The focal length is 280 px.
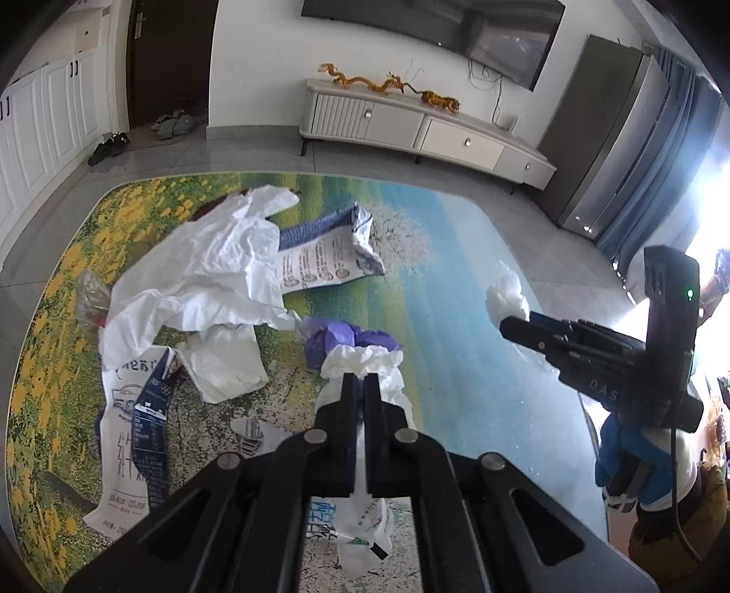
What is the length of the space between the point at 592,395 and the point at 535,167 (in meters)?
2.099

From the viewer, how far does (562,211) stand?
1.593m

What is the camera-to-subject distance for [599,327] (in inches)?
7.22

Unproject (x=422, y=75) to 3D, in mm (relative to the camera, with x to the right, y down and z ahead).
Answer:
(366, -1379, 1217)

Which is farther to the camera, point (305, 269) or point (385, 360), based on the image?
point (305, 269)

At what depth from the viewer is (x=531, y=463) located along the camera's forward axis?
0.171 m

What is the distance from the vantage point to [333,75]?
1103 millimetres

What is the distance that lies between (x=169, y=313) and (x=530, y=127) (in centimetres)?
243.9

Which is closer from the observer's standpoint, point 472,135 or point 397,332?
point 397,332

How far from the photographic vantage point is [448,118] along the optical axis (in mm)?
1252

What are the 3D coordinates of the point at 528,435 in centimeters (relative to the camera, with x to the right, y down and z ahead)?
(14.0, 10.8, 18.7)

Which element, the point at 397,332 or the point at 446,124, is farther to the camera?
the point at 446,124

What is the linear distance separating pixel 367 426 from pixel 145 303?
0.137 m

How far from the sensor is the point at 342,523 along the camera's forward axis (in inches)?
3.79

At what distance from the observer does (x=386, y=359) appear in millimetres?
138

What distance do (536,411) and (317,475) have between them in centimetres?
22.2

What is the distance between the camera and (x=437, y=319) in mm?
238
